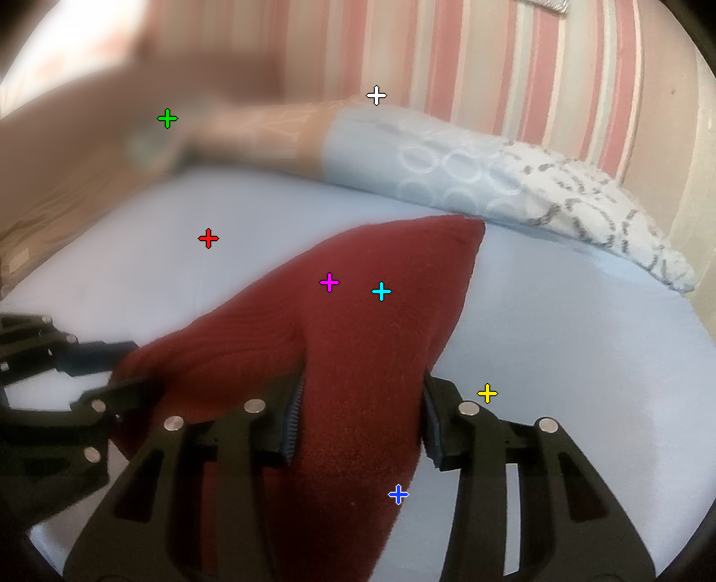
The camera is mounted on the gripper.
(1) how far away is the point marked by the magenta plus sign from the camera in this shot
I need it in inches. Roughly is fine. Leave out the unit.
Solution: 5
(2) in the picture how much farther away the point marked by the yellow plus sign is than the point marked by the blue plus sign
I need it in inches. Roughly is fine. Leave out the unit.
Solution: 7
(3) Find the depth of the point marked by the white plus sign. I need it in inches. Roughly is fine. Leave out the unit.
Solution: 51
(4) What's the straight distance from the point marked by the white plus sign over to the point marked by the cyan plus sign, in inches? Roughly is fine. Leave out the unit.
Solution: 63
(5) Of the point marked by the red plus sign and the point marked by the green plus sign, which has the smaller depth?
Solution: point marked by the red plus sign
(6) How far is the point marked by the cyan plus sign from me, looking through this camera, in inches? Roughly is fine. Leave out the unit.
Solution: 5
